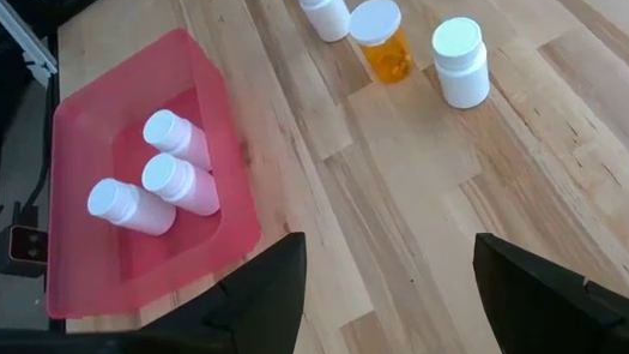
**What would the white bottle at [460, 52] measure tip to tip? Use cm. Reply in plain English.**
The object referred to as the white bottle at [460, 52] is roughly 7.4 cm long.

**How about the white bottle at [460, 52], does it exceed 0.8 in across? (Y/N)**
Y

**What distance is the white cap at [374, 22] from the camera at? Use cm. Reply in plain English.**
The white cap at [374, 22] has a depth from the camera of 32.2 cm.

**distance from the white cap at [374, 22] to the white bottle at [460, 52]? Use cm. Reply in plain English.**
The distance from the white cap at [374, 22] to the white bottle at [460, 52] is 8.5 cm.

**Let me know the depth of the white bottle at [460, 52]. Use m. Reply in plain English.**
The estimated depth of the white bottle at [460, 52] from the camera is 0.278 m.

